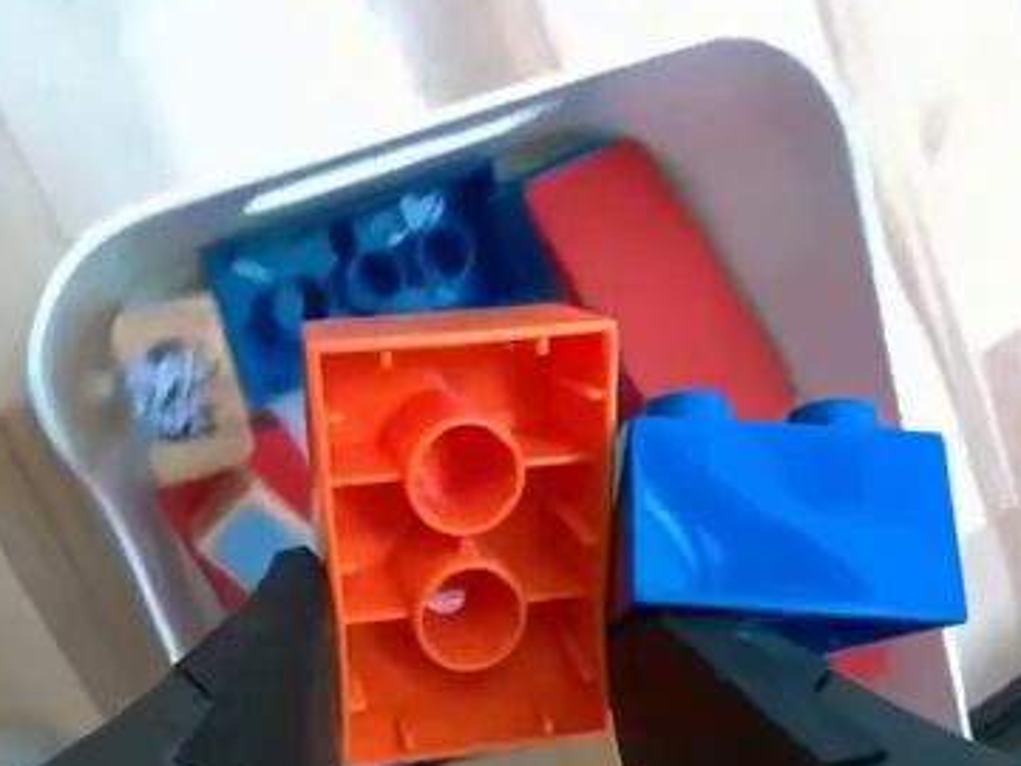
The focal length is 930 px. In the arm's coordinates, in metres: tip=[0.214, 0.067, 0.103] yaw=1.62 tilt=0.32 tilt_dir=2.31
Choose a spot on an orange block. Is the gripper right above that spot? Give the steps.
Orange block: pixel (460, 398)
Spot straight below the gripper: (479, 594)
Offset right in the picture: about -0.005 m
Offset up in the picture: about 0.023 m
Picture right, in the arm's axes = (cos(yaw), sin(yaw)) = (cos(1.62), sin(1.62)) = (-0.049, 0.999)
Picture up, in the arm's axes = (-sin(yaw), cos(yaw)) = (-0.999, -0.049)
Move = offset right * picture right + offset up * picture up = -0.005 * (-0.049, 0.999) + 0.023 * (-0.999, -0.049) = (-0.023, -0.006) m
New position = tip + move = (0.214, 0.067) + (-0.023, -0.006) = (0.191, 0.061) m
Distance to move = sqrt((-0.023)^2 + (-0.006)^2) = 0.024 m
Lined up (within 0.02 m)? 0.024 >= 0.02, so no
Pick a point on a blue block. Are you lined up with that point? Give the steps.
Blue block: pixel (787, 517)
Spot straight below the gripper: (479, 594)
Offset right in the picture: about 0.023 m
Offset up in the picture: about 0.013 m
Picture right, in the arm's axes = (cos(yaw), sin(yaw)) = (cos(1.62), sin(1.62)) = (-0.049, 0.999)
Picture up, in the arm's axes = (-sin(yaw), cos(yaw)) = (-0.999, -0.049)
Move = offset right * picture right + offset up * picture up = 0.023 * (-0.049, 0.999) + 0.013 * (-0.999, -0.049) = (-0.014, 0.022) m
New position = tip + move = (0.214, 0.067) + (-0.014, 0.022) = (0.200, 0.089) m
Distance to move = sqrt((-0.014)^2 + 0.022^2) = 0.026 m
Lined up (within 0.02 m)? 0.026 >= 0.02, so no
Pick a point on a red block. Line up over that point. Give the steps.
Red block: pixel (642, 273)
Spot straight below the gripper: (479, 594)
Offset right in the picture: about 0.056 m
Offset up in the picture: about 0.038 m
Picture right, in the arm's axes = (cos(yaw), sin(yaw)) = (cos(1.62), sin(1.62)) = (-0.049, 0.999)
Picture up, in the arm's axes = (-sin(yaw), cos(yaw)) = (-0.999, -0.049)
Move = offset right * picture right + offset up * picture up = 0.056 * (-0.049, 0.999) + 0.038 * (-0.999, -0.049) = (-0.041, 0.054) m
New position = tip + move = (0.214, 0.067) + (-0.041, 0.054) = (0.173, 0.121) m
Distance to move = sqrt((-0.041)^2 + 0.054^2) = 0.068 m
Lined up already (within 0.02 m)? 0.068 >= 0.02, so no
